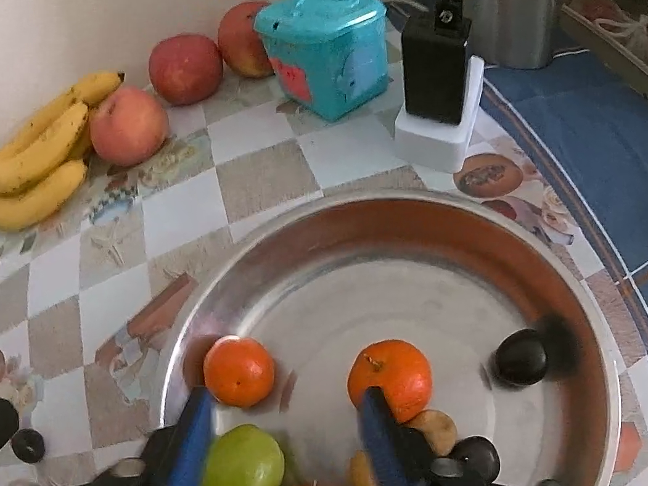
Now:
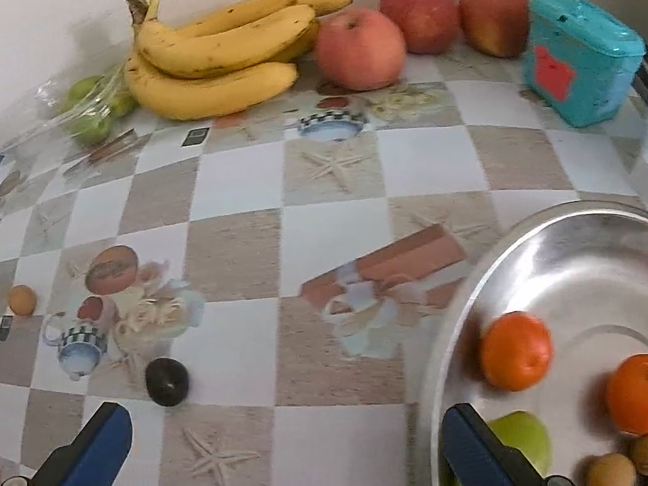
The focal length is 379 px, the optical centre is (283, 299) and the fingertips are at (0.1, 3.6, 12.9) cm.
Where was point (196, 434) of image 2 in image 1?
[54, 479]
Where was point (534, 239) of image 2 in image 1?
[242, 264]
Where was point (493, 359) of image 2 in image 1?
[210, 385]
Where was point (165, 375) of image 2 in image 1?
[24, 441]
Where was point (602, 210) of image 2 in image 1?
[313, 209]
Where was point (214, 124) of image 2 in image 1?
[40, 228]
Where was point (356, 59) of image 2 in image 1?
[117, 142]
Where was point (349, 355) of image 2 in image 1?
[130, 401]
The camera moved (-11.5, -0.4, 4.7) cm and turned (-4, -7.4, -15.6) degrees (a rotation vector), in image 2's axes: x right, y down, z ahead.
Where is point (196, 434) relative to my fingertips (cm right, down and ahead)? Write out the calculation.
In image 1: (54, 479)
Lens distortion: too large to triangulate
Depth by eye ≈ 19.5 cm
Right of the camera ≈ -4.8 cm
Down from the camera ≈ 7.4 cm
Offset = (right, down, depth) - fingertips = (-4.8, 7.4, 19.5) - (0.1, 3.6, 12.9) = (-4.9, 3.8, 6.6) cm
Is that point where the fingertips would close? no
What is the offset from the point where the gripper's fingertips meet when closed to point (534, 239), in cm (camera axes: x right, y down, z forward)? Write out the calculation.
In image 1: (242, 264)
Lens distortion: too large to triangulate
Depth by eye ≈ 15.7 cm
Right of the camera ≈ 12.5 cm
Down from the camera ≈ -3.0 cm
Offset = (right, down, depth) - fingertips = (12.5, -3.0, 15.7) - (0.1, 3.6, 12.9) = (12.4, -6.6, 2.8) cm
Is that point where the fingertips would close? no
